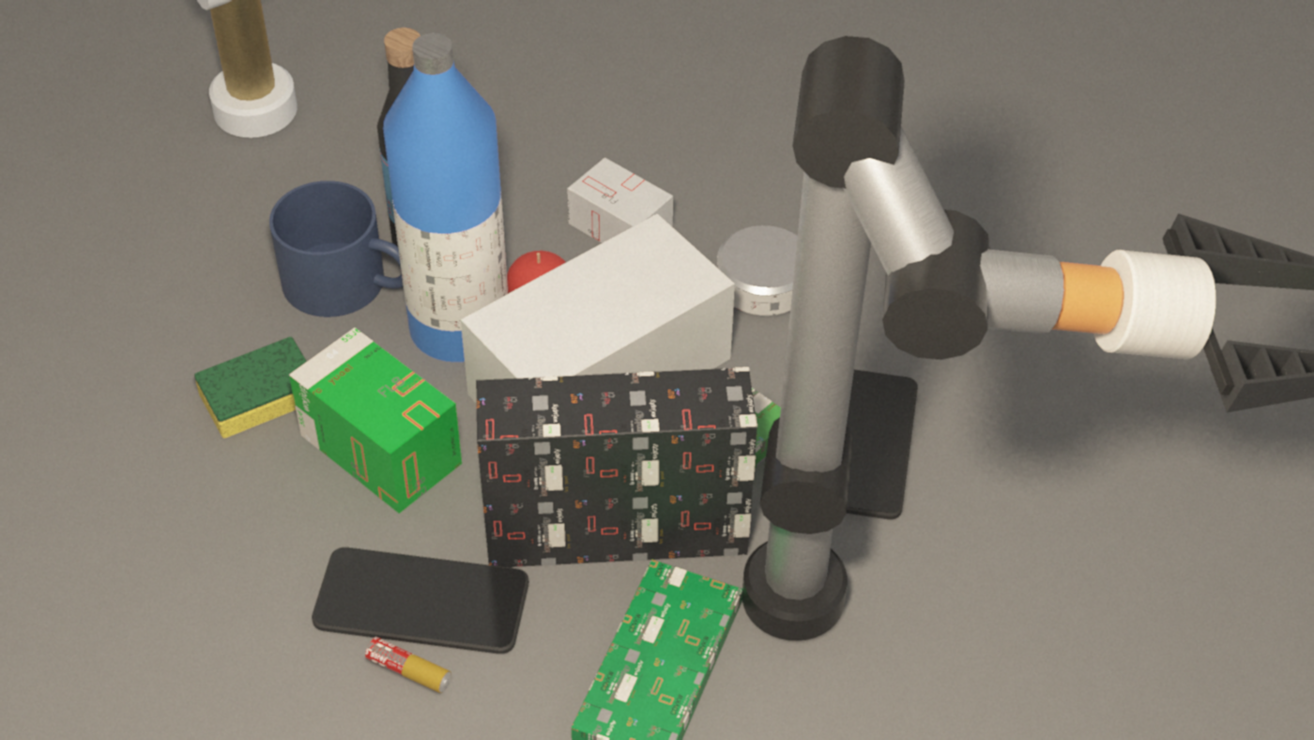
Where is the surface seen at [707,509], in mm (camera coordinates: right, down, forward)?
(39, 107, 1504)

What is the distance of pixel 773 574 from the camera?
147.5 cm

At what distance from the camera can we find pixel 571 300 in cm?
160.3

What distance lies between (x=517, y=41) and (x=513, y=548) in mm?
645

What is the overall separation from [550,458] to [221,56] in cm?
61.7

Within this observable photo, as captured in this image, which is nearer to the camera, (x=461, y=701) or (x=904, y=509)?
(x=461, y=701)

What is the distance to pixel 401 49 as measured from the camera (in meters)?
1.600

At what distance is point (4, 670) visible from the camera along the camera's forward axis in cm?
147.6

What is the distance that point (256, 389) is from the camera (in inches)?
64.02

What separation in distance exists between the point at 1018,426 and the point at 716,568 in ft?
0.969

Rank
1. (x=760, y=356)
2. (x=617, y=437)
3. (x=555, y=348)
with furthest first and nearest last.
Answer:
(x=760, y=356)
(x=555, y=348)
(x=617, y=437)

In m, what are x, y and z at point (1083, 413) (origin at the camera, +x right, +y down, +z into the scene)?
(0.360, 0.037, 1.653)

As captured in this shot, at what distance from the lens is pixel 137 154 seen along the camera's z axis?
1.852 m

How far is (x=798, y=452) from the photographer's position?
135.4 centimetres

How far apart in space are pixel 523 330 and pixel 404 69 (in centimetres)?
23.9

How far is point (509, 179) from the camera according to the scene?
1.834 m

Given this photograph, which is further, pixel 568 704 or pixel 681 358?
pixel 681 358
